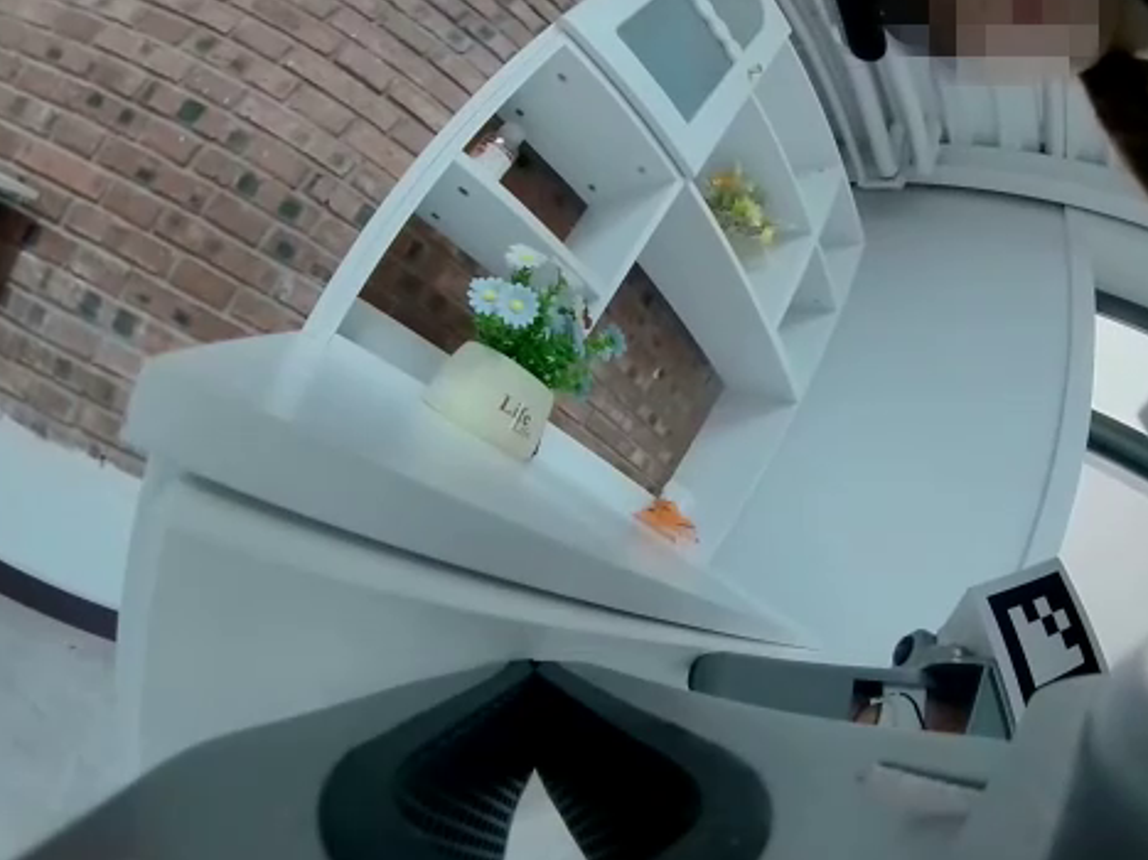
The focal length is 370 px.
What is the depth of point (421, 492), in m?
0.077
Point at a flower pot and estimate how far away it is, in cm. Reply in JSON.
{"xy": [480, 389], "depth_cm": 32.5}
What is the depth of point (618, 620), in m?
0.131
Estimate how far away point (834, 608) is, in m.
0.885
